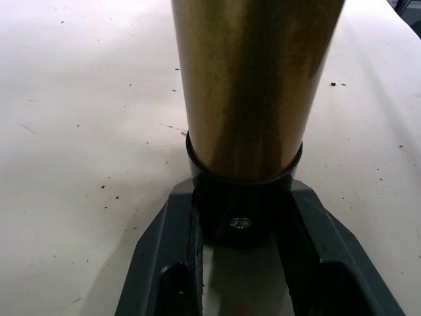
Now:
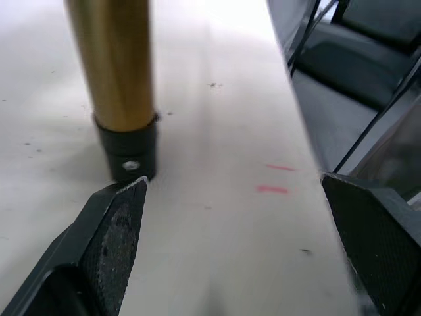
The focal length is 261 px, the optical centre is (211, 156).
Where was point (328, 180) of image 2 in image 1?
on the gripper
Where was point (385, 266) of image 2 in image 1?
on the gripper
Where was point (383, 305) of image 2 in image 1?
on the gripper
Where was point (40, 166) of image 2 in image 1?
[112, 179]
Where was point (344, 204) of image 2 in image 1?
on the gripper
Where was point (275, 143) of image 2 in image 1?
out of view
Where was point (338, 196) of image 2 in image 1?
on the gripper
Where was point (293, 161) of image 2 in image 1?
out of view
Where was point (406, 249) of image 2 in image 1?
on the gripper
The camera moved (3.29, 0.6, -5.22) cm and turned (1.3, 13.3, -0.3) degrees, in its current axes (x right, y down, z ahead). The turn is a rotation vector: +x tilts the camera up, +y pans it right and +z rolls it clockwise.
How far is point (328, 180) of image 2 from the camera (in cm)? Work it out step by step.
Same point in image 1: it moves with the camera, so can't triangulate
Depth ≈ 9.9 cm
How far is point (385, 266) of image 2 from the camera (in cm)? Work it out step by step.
Same point in image 1: it moves with the camera, so can't triangulate
Depth ≈ 6.9 cm
